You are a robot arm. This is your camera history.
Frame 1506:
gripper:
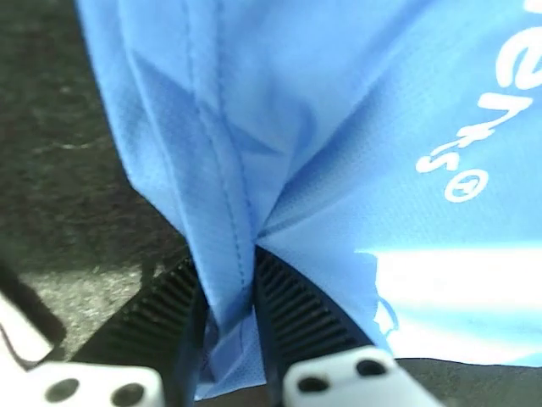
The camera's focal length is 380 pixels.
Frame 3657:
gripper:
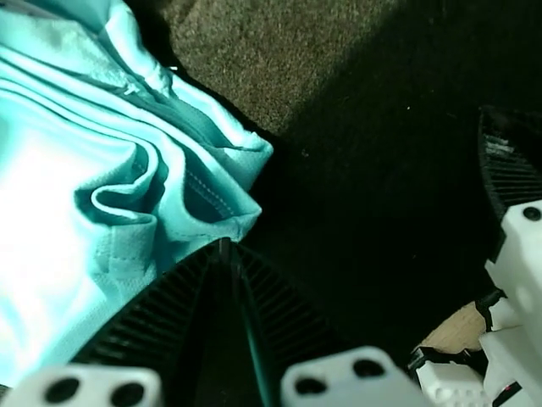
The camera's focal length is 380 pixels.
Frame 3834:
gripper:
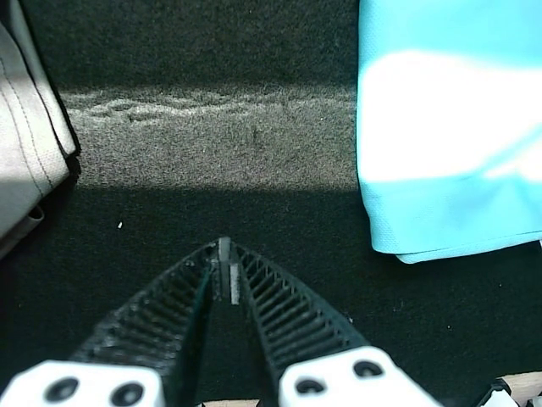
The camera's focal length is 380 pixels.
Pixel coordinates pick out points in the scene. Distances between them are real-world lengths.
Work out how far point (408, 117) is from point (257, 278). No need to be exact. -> About 6 inches.
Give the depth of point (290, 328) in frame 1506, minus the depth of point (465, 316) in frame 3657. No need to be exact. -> -5 inches.
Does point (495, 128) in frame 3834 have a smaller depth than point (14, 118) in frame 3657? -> No.
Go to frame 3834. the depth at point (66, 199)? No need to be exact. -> About 9 inches.
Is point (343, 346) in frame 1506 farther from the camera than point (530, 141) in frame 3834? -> No.
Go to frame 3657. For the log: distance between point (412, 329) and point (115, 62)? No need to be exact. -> About 8 inches.
